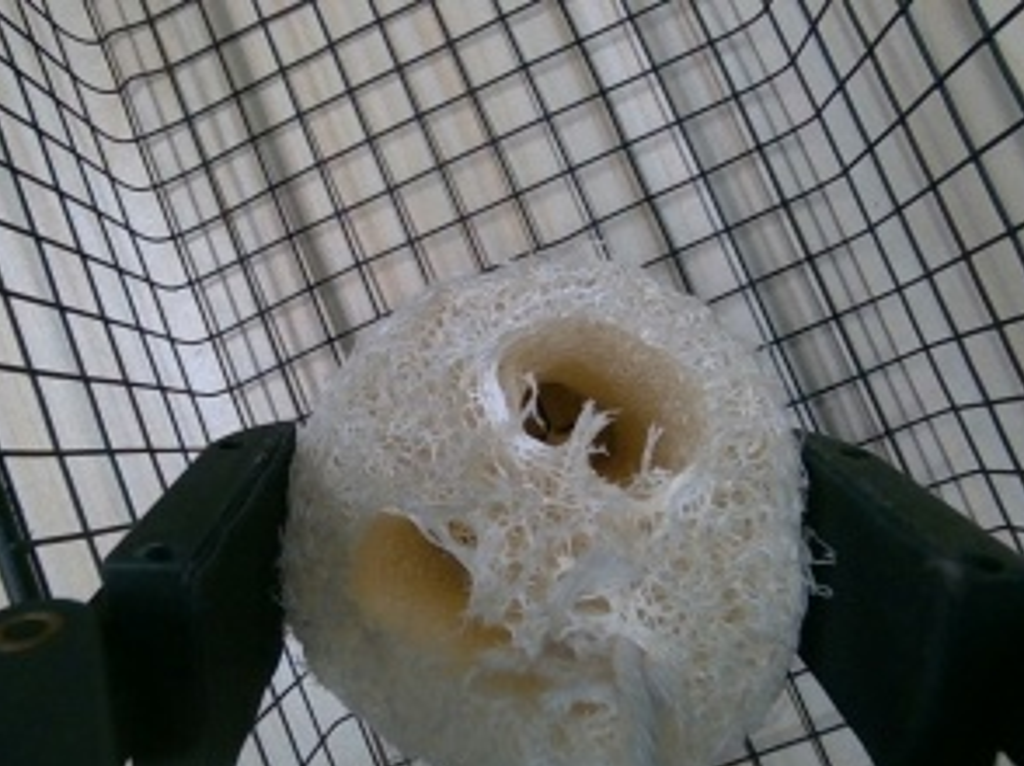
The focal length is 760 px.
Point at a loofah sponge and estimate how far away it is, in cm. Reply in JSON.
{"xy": [545, 548], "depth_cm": 7.0}
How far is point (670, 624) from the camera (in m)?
0.070
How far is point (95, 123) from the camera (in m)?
0.184
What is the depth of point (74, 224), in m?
0.183
